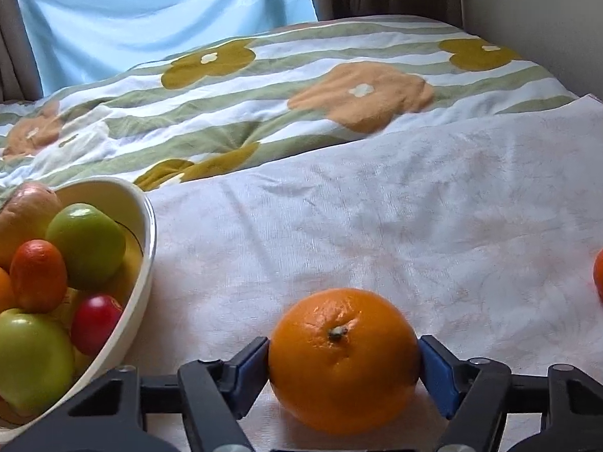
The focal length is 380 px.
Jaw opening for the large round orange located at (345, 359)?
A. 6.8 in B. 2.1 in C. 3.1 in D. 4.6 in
B
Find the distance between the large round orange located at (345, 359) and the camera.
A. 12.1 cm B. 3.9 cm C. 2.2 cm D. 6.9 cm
A
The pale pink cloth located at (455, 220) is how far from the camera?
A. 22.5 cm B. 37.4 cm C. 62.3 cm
A
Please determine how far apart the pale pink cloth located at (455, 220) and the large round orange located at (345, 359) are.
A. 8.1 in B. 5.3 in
B
